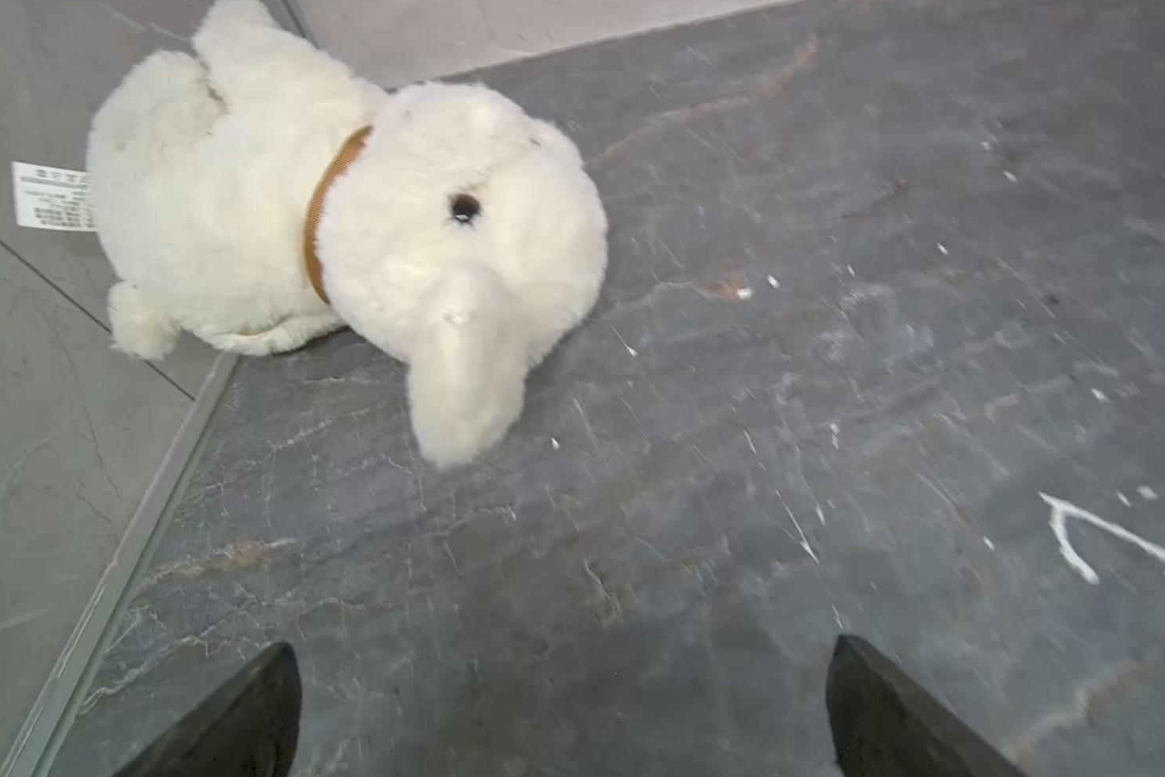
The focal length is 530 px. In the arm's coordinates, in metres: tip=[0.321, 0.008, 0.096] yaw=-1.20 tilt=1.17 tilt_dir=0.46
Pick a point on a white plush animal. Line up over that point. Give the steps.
White plush animal: at (340, 214)
Going straight down, the gripper lands at: (623, 759)
Gap right in the image ≈ -0.082 m
Gap up in the image ≈ 0.151 m
Image right, in the arm's axes = (cos(yaw), sin(yaw)) = (cos(-1.20), sin(-1.20)) = (0.362, -0.932)
Image up, in the arm's axes = (-sin(yaw), cos(yaw)) = (0.932, 0.362)
Move = gap right · image right + gap up · image up = -0.082 · (0.362, -0.932) + 0.151 · (0.932, 0.362) = (0.111, 0.131) m
New position = tip + move = (0.321, 0.008) + (0.111, 0.131) = (0.432, 0.139) m
Length of the move = √(0.111² + 0.131²) = 0.172 m
Lined up to begin with (within 0.02 m)? 0.172 ≥ 0.02, so no
